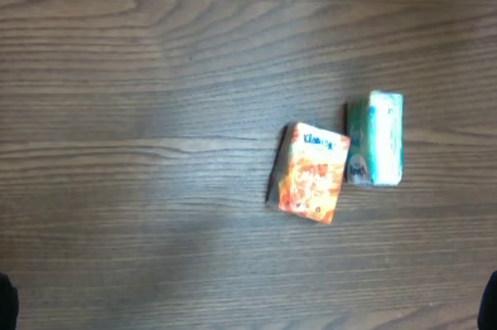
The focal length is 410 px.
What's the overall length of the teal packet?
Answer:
Maybe 74 mm.
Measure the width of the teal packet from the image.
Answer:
About 39 mm, judging by the image.
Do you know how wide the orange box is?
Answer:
I'd put it at 55 mm.
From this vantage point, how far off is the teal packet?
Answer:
Approximately 324 mm.
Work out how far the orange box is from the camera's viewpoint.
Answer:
About 336 mm.
